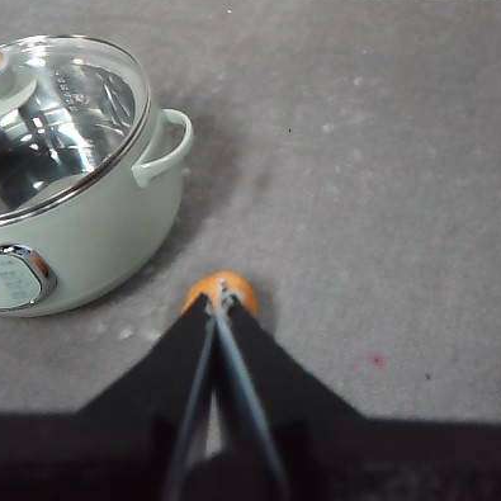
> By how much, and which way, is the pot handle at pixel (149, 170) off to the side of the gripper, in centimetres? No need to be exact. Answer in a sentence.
The side-to-side move that centers the gripper on the pot handle at pixel (149, 170) is 6 centimetres left.
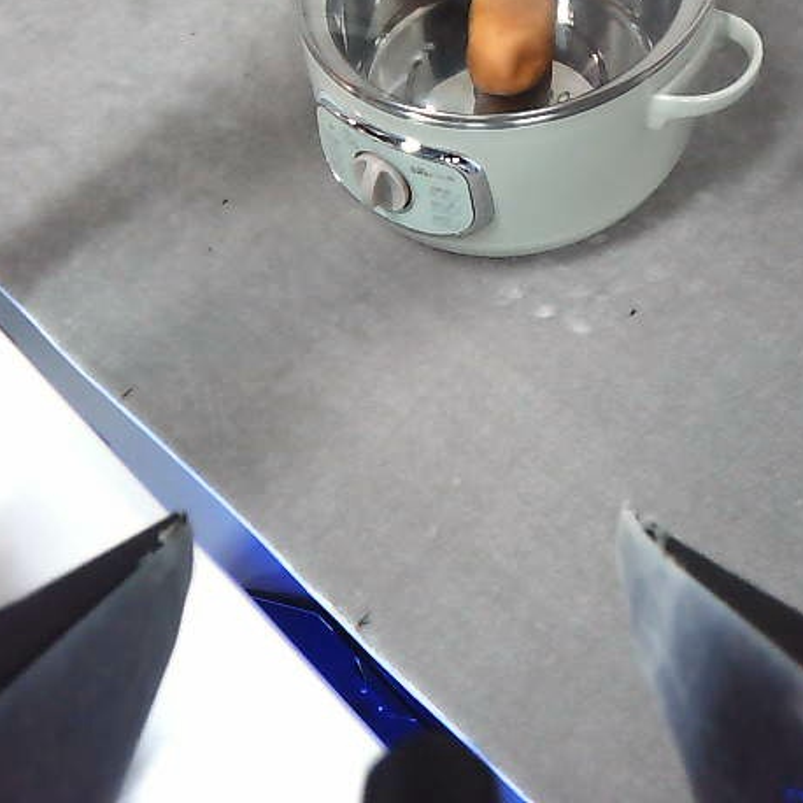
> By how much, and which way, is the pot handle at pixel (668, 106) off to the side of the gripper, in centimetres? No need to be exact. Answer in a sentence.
The side-to-side move that centers the gripper on the pot handle at pixel (668, 106) is 13 centimetres right.
